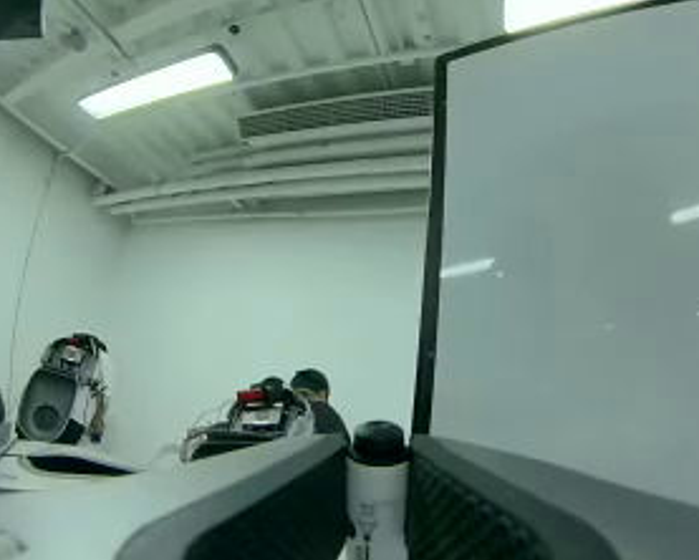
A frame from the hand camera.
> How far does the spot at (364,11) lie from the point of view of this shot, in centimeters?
160.7
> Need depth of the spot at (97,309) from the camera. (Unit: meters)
3.504
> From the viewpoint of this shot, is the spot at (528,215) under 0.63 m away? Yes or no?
Yes.
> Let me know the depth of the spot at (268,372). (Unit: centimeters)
277.2
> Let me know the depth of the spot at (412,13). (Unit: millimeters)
1575
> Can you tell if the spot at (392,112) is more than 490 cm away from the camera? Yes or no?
No.
